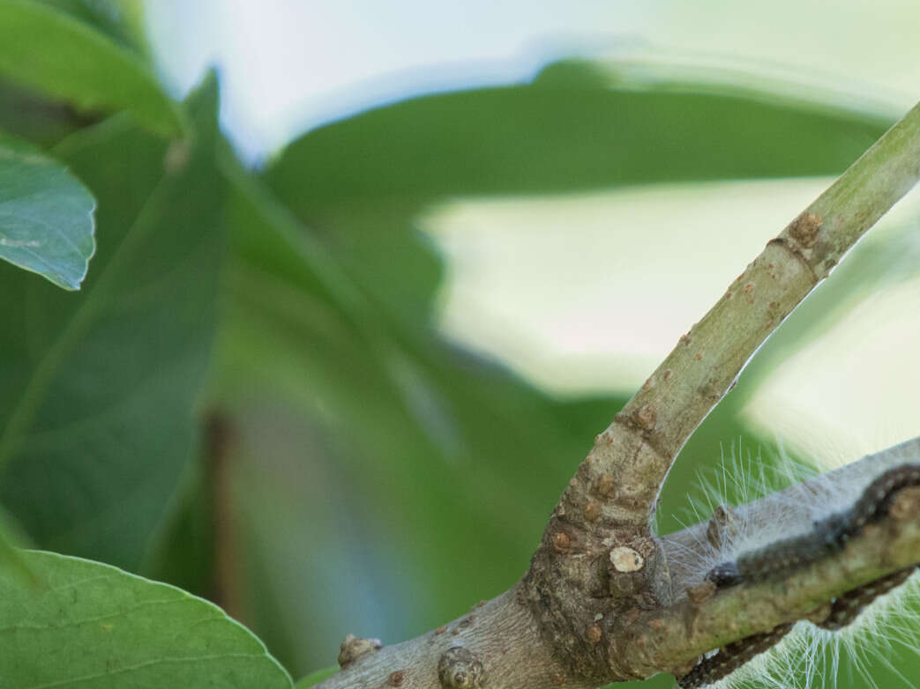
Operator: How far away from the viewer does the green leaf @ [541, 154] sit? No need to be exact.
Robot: 23 cm.
